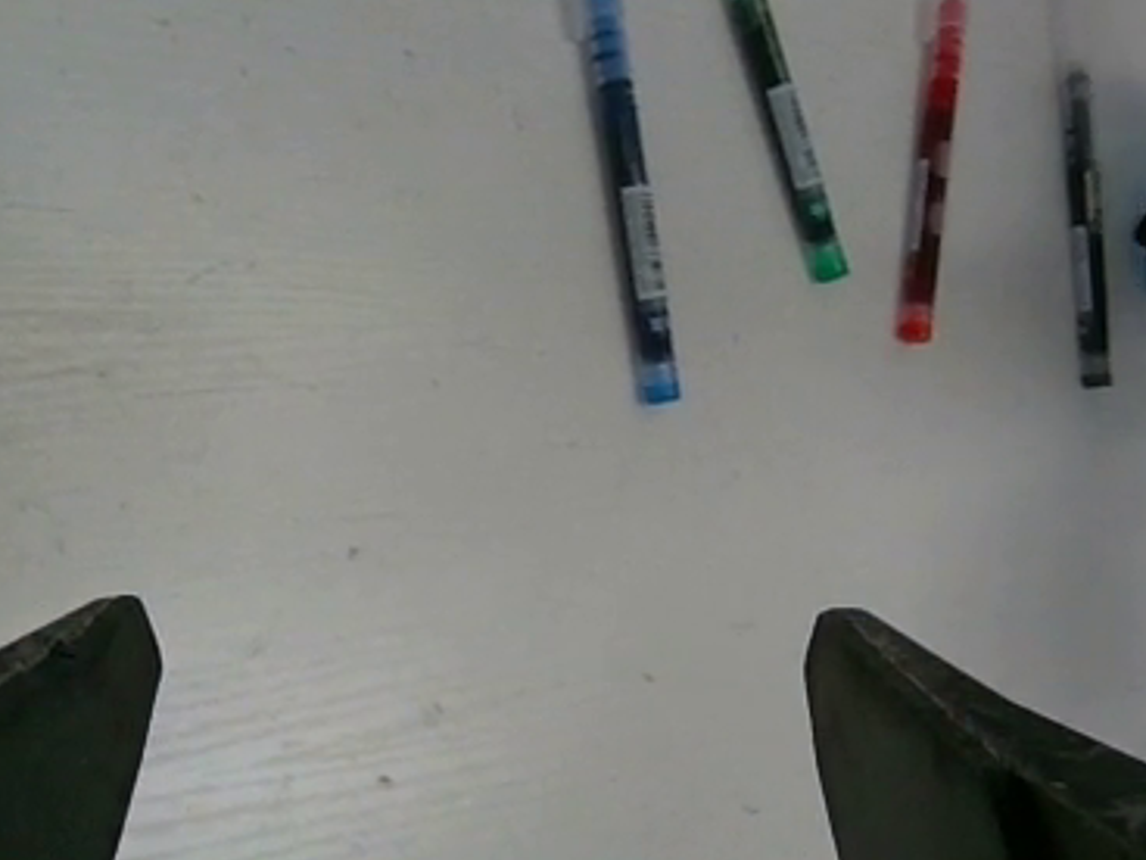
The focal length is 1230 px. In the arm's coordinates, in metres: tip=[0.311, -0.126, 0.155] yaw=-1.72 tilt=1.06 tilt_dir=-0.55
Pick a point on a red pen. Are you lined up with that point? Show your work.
Red pen: pixel (929, 126)
Spot straight below the gripper: (134, 598)
Error right in the image ≈ 0.243 m
Error up in the image ≈ 0.146 m
Image right, in the arm's axes = (cos(yaw), sin(yaw)) = (cos(-1.72), sin(-1.72)) = (-0.149, -0.989)
Image up, in the arm's axes = (-sin(yaw), cos(yaw)) = (0.989, -0.149)
Move = error right × image right + error up × image up = 0.243 × (-0.149, -0.989) + 0.146 × (0.989, -0.149) = (0.108, -0.262) m
Goal = tip + move = (0.311, -0.126) + (0.108, -0.262) = (0.419, -0.388) m
Distance to move = √(0.108² + (-0.262)²) = 0.283 m
Lined up (within 0.02 m)? 0.283 ≥ 0.02, so no
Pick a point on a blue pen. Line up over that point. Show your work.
Blue pen: pixel (621, 172)
Spot straight below the gripper: (134, 598)
Error right in the image ≈ 0.121 m
Error up in the image ≈ 0.110 m
Image right, in the arm's axes = (cos(yaw), sin(yaw)) = (cos(-1.72), sin(-1.72)) = (-0.149, -0.989)
Image up, in the arm's axes = (-sin(yaw), cos(yaw)) = (0.989, -0.149)
Move = error right × image right + error up × image up = 0.121 × (-0.149, -0.989) + 0.110 × (0.989, -0.149) = (0.091, -0.136) m
Goal = tip + move = (0.311, -0.126) + (0.091, -0.136) = (0.402, -0.262) m
Distance to move = √(0.091² + (-0.136)²) = 0.164 m
Lined up to begin with (within 0.02 m)? 0.164 ≥ 0.02, so no
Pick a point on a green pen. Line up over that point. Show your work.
Green pen: pixel (767, 32)
Spot straight below the gripper: (134, 598)
Error right in the image ≈ 0.169 m
Error up in the image ≈ 0.158 m
Image right, in the arm's axes = (cos(yaw), sin(yaw)) = (cos(-1.72), sin(-1.72)) = (-0.149, -0.989)
Image up, in the arm's axes = (-sin(yaw), cos(yaw)) = (0.989, -0.149)
Move = error right × image right + error up × image up = 0.169 × (-0.149, -0.989) + 0.158 × (0.989, -0.149) = (0.131, -0.191) m
Goal = tip + move = (0.311, -0.126) + (0.131, -0.191) = (0.442, -0.317) m
Distance to move = √(0.131² + (-0.191)²) = 0.232 m
Lined up to begin with (within 0.02 m)? 0.232 ≥ 0.02, so no
